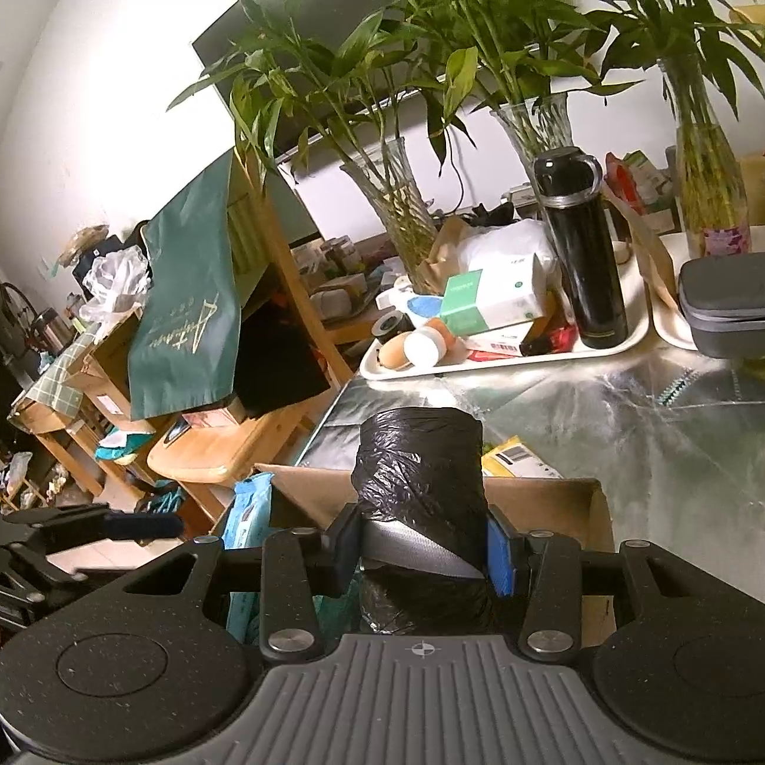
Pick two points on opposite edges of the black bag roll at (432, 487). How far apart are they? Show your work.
Real size ≈ 3.8 cm
Endpoints: (354, 485), (483, 489)
Apparent size = √((483 − 354)² + (489 − 485)²) = 129 px
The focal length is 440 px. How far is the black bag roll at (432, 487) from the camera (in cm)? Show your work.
Depth = focal length × real size / apparent size = 440 × 3.8 / 129 = 13.0 cm
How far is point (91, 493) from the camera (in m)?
2.006
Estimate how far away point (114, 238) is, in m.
1.537
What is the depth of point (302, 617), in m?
0.062
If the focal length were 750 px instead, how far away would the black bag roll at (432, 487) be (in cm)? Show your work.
Depth = focal length × real size / apparent size = 750 × 3.8 / 129 = 22.1 cm
